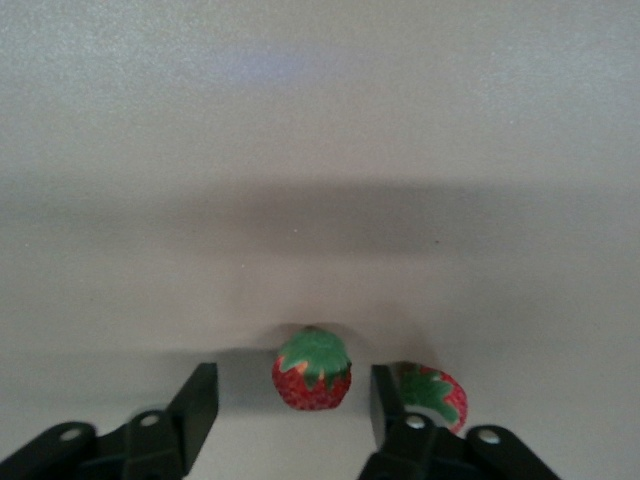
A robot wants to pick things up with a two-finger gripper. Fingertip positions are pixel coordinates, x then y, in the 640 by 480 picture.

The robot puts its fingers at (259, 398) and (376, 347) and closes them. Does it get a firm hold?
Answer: Yes

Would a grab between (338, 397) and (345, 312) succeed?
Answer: Yes

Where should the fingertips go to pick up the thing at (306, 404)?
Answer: [[246, 367], [371, 347]]

